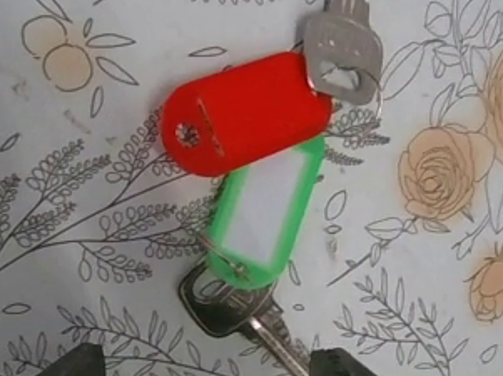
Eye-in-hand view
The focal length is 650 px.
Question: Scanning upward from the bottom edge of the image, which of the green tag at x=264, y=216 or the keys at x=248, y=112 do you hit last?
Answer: the keys

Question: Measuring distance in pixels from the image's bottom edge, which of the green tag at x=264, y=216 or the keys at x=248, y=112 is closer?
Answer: the green tag

